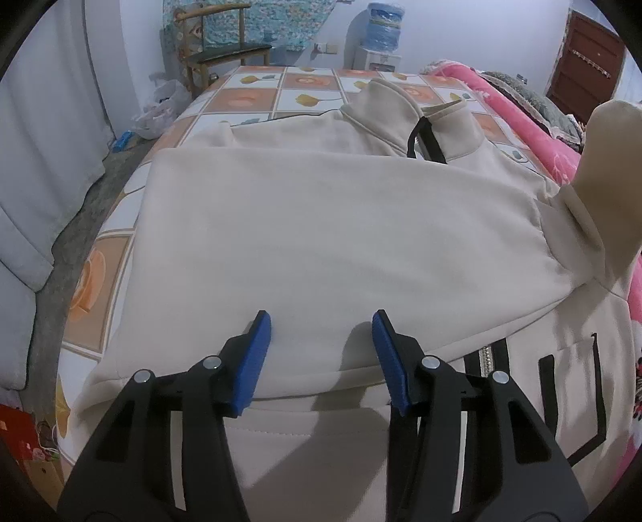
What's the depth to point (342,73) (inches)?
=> roughly 15.7 inches
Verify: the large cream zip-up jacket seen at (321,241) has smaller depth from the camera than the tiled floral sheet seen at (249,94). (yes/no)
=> yes
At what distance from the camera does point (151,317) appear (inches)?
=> roughly 4.3 inches
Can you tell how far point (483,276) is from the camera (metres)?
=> roughly 0.150 metres
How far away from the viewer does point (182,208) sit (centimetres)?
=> roughly 15.1 centimetres
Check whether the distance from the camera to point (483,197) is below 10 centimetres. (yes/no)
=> no
